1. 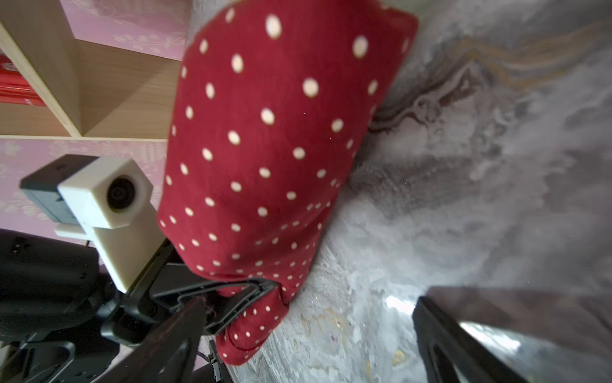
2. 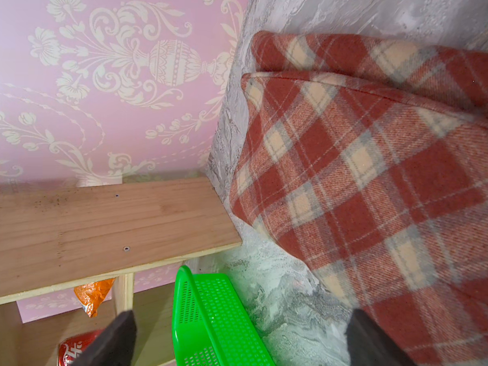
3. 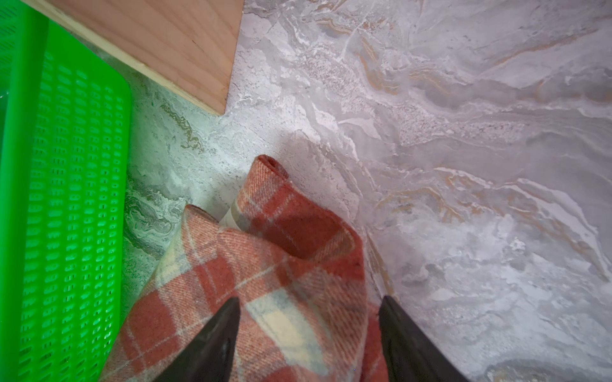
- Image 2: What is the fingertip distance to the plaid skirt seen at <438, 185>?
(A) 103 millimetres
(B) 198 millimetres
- B
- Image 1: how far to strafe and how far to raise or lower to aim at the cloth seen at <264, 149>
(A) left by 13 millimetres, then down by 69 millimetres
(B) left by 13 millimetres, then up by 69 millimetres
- B
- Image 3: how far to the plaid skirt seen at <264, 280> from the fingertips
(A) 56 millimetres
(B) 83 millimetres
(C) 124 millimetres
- A
